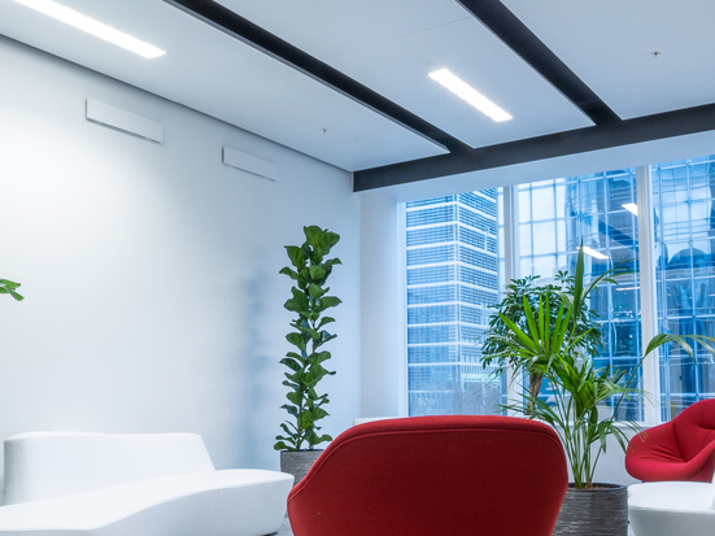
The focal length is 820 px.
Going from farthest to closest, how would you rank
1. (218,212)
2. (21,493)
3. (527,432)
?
(218,212) > (21,493) > (527,432)

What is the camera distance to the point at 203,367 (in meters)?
6.18

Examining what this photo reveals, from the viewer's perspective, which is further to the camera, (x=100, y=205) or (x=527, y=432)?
(x=100, y=205)

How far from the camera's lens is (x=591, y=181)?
26.5 ft

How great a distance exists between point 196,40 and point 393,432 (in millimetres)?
3767

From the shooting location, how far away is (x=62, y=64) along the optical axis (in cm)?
530

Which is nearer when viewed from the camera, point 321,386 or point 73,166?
point 73,166

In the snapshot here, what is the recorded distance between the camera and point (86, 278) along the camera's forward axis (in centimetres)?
527

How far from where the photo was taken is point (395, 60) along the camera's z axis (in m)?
5.63

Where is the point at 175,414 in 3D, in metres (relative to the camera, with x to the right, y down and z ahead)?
(-1.34, 1.08, 5.89)

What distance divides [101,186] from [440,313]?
12.9 ft

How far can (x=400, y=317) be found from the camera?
824 centimetres

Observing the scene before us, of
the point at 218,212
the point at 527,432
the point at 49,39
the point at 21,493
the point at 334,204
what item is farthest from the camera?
the point at 334,204

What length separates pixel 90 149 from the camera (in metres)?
5.41

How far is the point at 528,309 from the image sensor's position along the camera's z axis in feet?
11.5

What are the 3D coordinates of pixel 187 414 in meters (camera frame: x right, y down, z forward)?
(-1.28, 1.10, 6.00)

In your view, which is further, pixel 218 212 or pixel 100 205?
pixel 218 212

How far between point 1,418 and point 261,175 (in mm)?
3178

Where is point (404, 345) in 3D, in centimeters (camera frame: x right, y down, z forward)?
(45, 80, 837)

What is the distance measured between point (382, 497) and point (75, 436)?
122 inches

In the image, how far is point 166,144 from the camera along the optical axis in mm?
6068

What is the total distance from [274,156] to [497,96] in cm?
200

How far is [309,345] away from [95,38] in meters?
3.41
